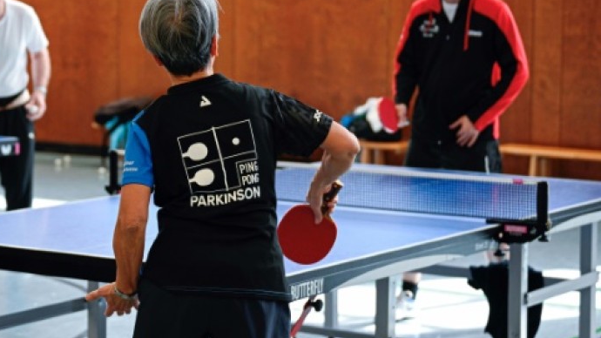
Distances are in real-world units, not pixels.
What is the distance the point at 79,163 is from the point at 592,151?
4921 millimetres

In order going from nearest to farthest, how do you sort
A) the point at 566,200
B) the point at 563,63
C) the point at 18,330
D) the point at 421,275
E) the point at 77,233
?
the point at 77,233 < the point at 566,200 < the point at 18,330 < the point at 421,275 < the point at 563,63

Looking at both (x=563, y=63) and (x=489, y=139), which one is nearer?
(x=489, y=139)

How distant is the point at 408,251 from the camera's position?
11.9 feet

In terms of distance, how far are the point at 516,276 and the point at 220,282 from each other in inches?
76.0

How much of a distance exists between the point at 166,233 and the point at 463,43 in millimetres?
3145

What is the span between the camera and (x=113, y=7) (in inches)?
484

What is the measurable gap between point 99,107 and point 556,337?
293 inches

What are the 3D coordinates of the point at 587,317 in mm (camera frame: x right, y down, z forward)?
(1118, 578, 4921)

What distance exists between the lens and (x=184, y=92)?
2796 millimetres

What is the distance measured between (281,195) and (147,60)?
24.9 ft

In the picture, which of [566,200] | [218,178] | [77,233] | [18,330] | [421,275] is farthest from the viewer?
[421,275]

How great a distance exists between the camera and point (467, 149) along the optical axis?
5.74 meters

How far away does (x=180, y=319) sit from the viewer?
109 inches

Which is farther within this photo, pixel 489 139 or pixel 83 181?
pixel 83 181

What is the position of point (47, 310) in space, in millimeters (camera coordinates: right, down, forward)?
(-916, 512, 4527)

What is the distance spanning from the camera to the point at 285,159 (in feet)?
36.0

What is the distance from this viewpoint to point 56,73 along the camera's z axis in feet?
41.7

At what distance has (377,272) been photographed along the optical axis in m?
3.51

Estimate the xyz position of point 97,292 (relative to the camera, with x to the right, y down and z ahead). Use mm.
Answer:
(-480, 291, 2955)

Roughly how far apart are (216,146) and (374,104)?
7657 millimetres

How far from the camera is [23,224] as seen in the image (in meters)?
3.95

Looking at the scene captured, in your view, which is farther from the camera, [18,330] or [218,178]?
[18,330]
